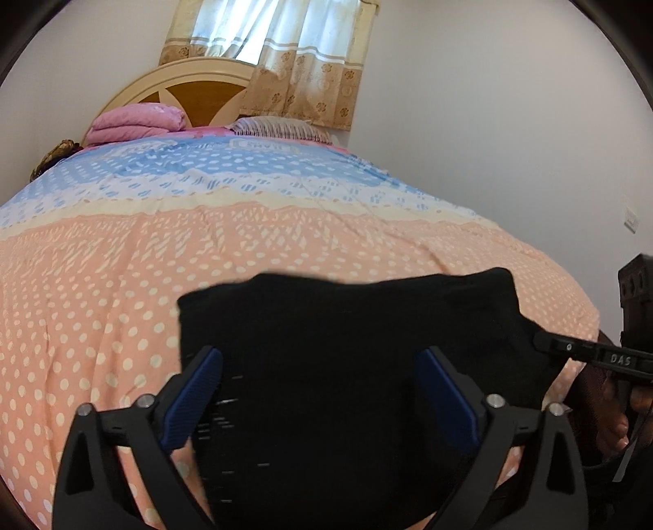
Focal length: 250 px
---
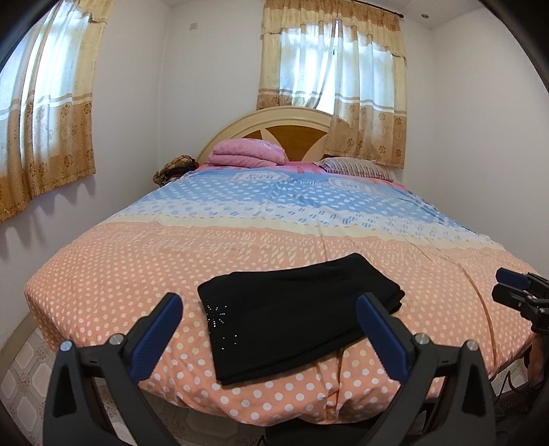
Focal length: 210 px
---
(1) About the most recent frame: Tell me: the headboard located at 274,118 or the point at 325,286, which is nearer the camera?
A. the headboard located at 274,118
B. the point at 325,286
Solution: B.
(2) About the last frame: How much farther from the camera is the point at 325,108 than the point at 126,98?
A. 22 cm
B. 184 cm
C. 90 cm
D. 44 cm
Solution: D.
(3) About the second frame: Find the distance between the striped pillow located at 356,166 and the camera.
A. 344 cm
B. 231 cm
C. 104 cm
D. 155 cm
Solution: D.
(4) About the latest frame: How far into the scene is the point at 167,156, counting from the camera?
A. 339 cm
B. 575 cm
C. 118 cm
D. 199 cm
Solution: D.
